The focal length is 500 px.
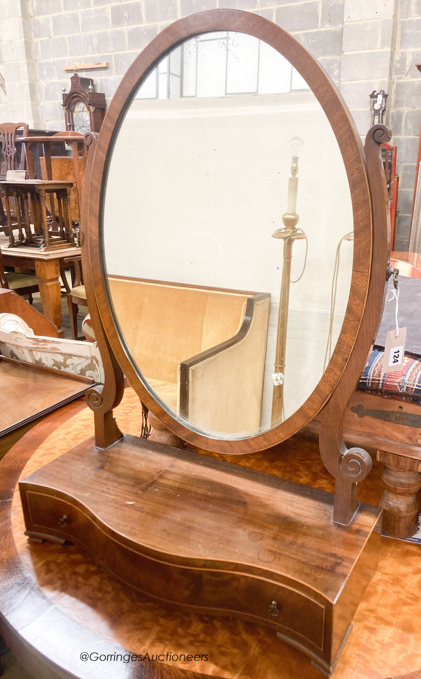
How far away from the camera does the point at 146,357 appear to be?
0.77m

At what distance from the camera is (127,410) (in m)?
1.14

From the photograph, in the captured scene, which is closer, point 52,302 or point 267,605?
point 267,605

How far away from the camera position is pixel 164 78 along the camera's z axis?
639mm

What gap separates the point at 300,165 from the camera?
57 centimetres

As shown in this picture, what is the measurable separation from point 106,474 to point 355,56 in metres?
3.09

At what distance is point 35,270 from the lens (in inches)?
124

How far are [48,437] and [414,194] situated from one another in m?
2.84

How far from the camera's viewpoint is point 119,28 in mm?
4109

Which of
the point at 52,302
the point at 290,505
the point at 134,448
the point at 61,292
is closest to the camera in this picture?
the point at 290,505

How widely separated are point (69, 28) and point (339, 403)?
4994 millimetres

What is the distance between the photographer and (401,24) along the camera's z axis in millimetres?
2893

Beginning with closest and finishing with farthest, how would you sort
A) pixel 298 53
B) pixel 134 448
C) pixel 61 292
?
pixel 298 53 < pixel 134 448 < pixel 61 292

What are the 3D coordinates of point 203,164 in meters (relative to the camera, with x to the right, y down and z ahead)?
(-0.01, -0.23, 0.64)

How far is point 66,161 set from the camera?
385 centimetres

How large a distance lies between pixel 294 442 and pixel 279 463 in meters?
0.11

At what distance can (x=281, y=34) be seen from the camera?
54 cm

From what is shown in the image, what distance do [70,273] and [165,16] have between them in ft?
7.56

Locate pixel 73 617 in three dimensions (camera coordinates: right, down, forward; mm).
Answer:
(-176, 358, 641)

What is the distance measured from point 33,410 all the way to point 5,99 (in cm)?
488

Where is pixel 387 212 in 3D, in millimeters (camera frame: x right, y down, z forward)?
(185, -133, 521)

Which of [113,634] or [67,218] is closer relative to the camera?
[113,634]
